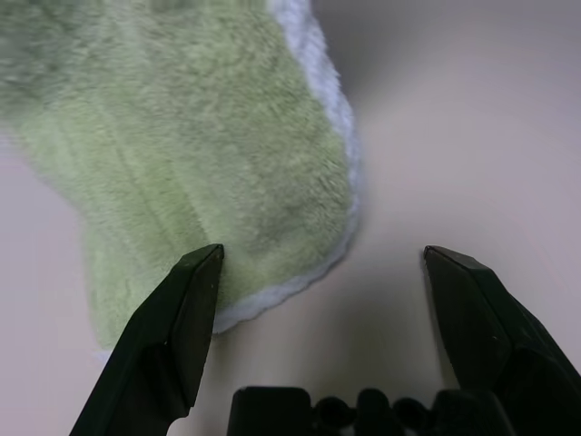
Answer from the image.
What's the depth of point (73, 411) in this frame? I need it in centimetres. 14.0 cm
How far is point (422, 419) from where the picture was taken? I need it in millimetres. 61 mm
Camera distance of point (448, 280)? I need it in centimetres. 10.2 cm
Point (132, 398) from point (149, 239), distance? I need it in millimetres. 87 mm
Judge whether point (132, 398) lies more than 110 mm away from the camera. No
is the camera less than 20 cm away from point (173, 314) Yes
